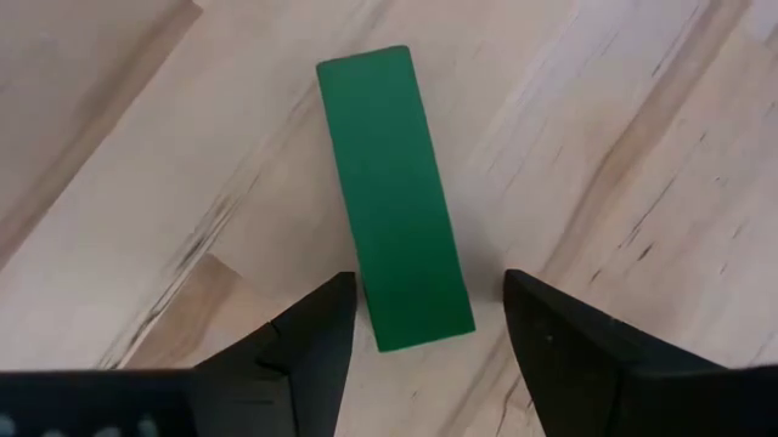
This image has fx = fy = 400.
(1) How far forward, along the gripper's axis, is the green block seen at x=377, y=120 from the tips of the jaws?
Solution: Close to 10 mm.
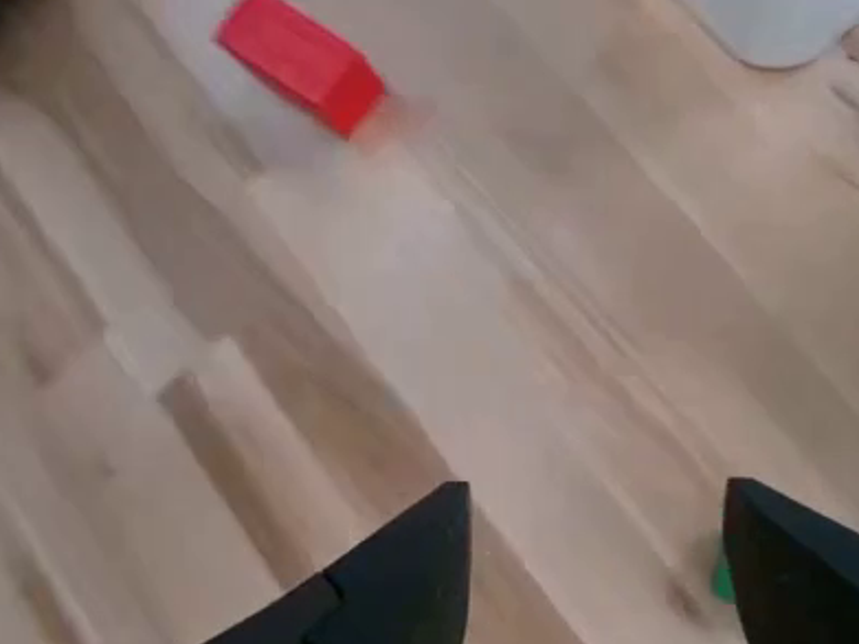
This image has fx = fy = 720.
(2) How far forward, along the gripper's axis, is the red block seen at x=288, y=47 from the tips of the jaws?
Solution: Close to 220 mm.
